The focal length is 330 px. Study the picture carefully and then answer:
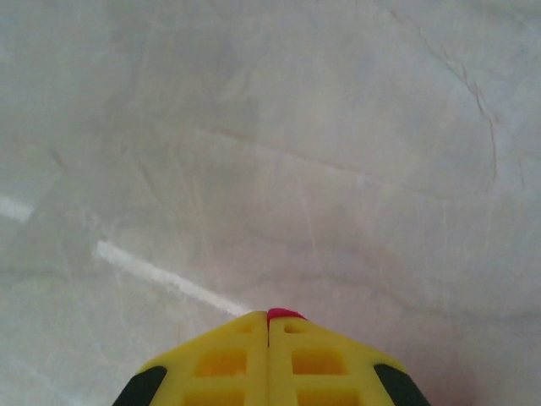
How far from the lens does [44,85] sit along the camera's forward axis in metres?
0.083

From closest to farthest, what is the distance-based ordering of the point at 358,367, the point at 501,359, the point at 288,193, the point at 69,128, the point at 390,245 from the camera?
the point at 358,367 → the point at 69,128 → the point at 288,193 → the point at 390,245 → the point at 501,359

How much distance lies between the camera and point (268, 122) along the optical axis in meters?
0.101

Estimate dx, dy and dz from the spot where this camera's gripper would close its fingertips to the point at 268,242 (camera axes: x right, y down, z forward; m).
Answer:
(0.000, -0.022, 0.027)

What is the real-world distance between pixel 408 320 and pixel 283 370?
0.388ft

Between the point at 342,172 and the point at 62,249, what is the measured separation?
0.094 metres

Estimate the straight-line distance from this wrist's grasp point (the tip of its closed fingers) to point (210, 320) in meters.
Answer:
0.043

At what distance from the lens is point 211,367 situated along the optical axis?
0.073 meters

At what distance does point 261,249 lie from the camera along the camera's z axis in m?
0.120

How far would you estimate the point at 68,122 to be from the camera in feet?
0.288

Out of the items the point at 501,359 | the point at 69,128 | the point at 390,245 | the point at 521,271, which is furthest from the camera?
the point at 501,359

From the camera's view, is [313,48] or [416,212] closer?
[313,48]

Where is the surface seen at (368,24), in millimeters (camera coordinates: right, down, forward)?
(30, -52, 95)

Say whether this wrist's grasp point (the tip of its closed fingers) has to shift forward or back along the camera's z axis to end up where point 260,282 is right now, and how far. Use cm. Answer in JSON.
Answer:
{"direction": "forward", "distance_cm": 3.3}

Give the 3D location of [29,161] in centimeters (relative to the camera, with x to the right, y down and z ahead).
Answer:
(-6.5, -1.2, 9.0)

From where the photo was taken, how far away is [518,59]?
0.366ft

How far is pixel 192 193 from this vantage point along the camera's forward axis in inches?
4.12

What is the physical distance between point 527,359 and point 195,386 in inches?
9.19

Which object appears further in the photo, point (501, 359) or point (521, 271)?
point (501, 359)

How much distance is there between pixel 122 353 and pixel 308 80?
0.388 ft

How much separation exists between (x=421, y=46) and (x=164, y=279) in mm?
113

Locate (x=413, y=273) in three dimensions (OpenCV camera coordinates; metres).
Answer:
(0.065, 0.030, 0.144)

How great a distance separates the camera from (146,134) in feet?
0.308

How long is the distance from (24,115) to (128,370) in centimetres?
9.9

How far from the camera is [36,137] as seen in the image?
3.45 inches

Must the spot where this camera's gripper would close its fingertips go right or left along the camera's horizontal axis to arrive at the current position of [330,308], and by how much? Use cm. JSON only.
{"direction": "right", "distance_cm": 2.7}
